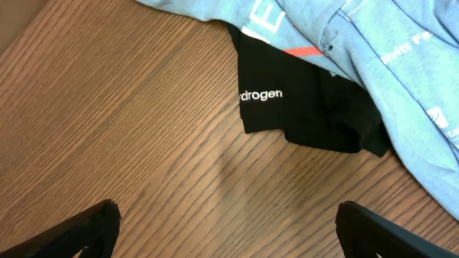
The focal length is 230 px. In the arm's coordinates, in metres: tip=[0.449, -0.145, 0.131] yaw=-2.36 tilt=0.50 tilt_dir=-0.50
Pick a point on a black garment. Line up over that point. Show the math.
Black garment: pixel (300, 100)
Going straight down, the gripper lands at: (249, 169)
Gap right in the picture ≈ 0.047 m
Gap up in the picture ≈ 0.066 m
Picture right, in the arm's axes = (cos(yaw), sin(yaw)) = (cos(-2.36), sin(-2.36)) = (-0.710, -0.704)
Picture up, in the arm's axes = (-sin(yaw), cos(yaw)) = (0.704, -0.710)
Move = gap right × picture right + gap up × picture up = 0.047 × (-0.710, -0.704) + 0.066 × (0.704, -0.710) = (0.013, -0.080) m
New position = tip + move = (0.449, -0.145) + (0.013, -0.080) = (0.462, -0.225) m
Distance to move = √(0.013² + (-0.080)²) = 0.081 m
Lined up before moving (within 0.02 m)? 0.081 ≥ 0.02, so no
